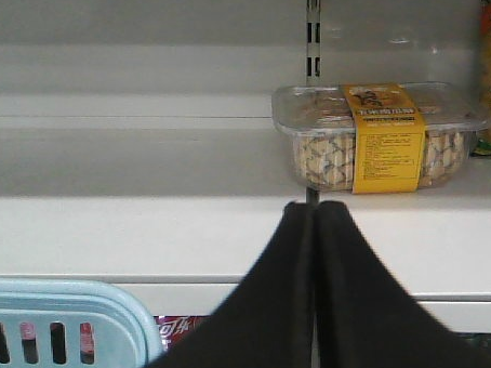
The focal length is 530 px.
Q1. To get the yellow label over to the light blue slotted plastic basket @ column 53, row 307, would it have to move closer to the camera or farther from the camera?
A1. closer

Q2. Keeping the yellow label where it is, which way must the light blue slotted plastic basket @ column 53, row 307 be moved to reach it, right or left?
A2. right

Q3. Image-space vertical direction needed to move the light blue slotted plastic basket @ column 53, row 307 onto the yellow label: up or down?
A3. up

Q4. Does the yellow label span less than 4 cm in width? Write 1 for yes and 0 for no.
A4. 0

